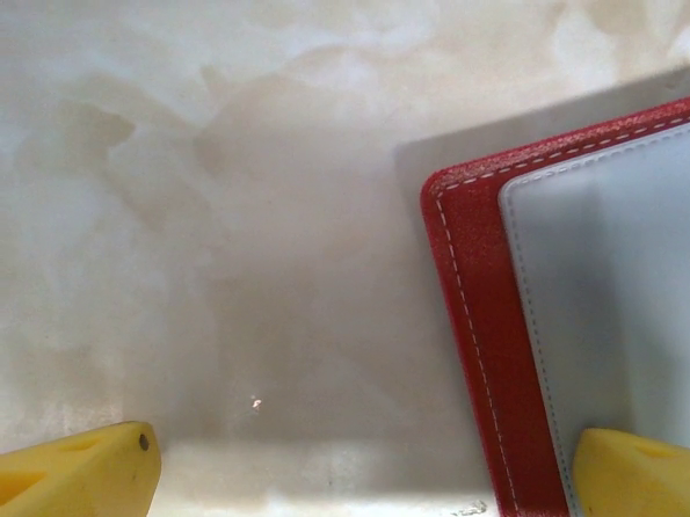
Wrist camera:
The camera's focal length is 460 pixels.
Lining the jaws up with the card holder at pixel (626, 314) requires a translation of 5 centimetres right and 3 centimetres up.
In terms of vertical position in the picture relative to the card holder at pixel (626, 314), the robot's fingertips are further down.
